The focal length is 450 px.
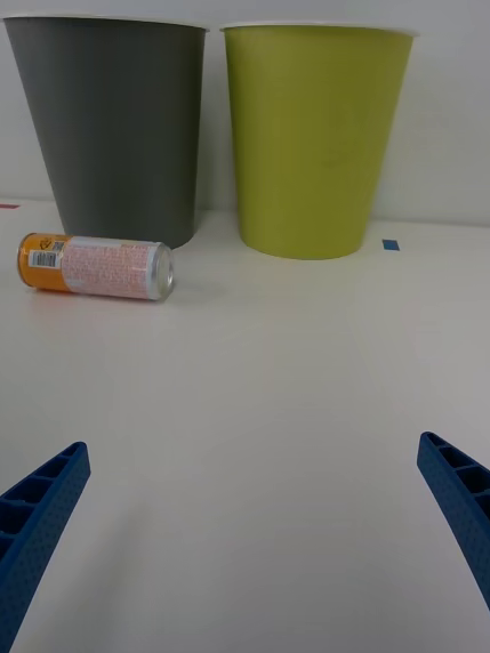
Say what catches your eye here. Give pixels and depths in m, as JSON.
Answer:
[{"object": "can", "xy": [95, 265], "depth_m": 0.395}, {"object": "gray bin", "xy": [112, 126], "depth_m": 0.430}, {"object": "green bin", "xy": [314, 138], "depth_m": 0.440}]

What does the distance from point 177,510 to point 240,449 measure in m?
0.053

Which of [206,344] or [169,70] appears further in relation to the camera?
[169,70]

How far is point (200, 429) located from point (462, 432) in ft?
0.539

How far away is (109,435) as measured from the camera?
27.1 cm

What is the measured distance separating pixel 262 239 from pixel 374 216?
8.75 inches

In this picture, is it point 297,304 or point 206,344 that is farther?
point 297,304

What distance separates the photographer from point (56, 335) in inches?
14.48

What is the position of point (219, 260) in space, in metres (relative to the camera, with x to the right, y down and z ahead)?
(-0.028, -0.074, 0.509)

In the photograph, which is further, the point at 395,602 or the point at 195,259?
the point at 195,259

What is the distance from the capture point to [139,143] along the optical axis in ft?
1.468

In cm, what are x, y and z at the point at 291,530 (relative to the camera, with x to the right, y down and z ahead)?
(2.3, 10.0, 21.9)

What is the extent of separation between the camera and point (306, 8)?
51.9 cm

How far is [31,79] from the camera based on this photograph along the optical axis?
16.58 inches

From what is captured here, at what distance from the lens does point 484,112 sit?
560 millimetres

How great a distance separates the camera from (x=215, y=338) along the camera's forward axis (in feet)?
1.205

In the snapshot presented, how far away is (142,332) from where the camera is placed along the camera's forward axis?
37.2 centimetres

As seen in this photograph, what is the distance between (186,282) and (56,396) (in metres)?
0.192
